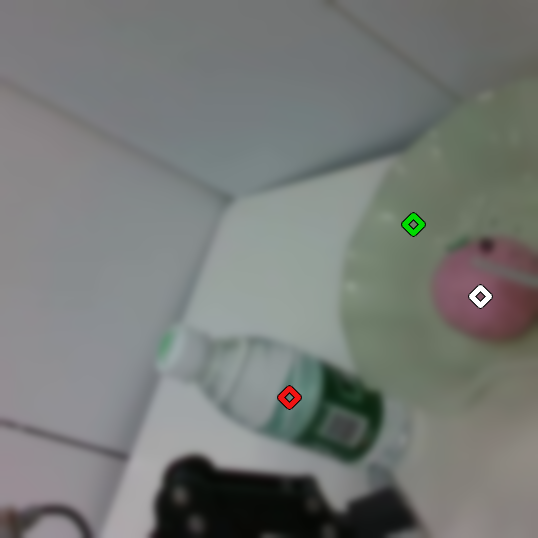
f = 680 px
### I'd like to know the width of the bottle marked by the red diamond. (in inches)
About 2.2 inches

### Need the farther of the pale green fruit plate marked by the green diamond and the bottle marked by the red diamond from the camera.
The pale green fruit plate

